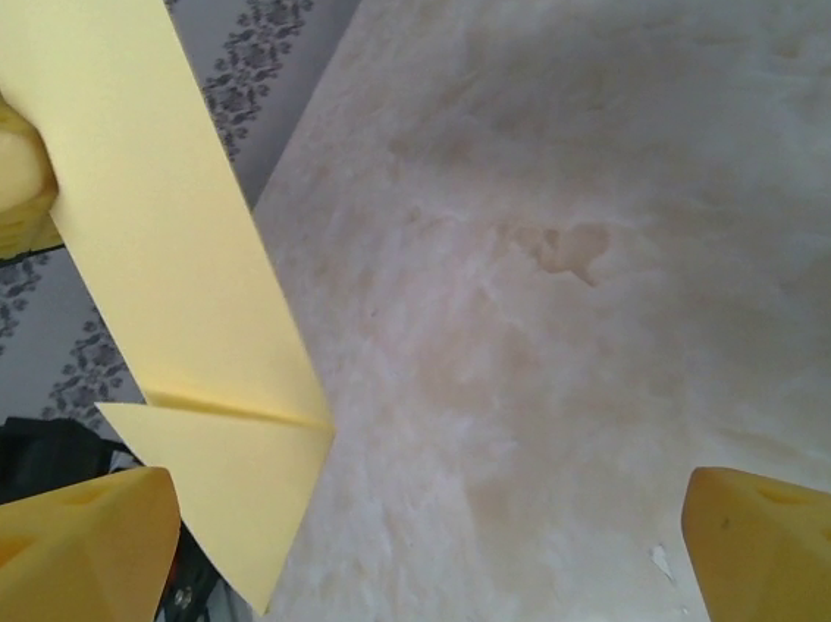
<question>Is the gripper pointing at the paper at pixel (68, 13) tightly enough, meaning within 2 inches?
A: Yes
B: No</question>
<answer>B</answer>
<question>If I'm looking through this camera, how far away is the paper at pixel (68, 13)?
A: 2.1 inches
B: 3.9 inches
C: 7.2 inches</question>
<answer>B</answer>
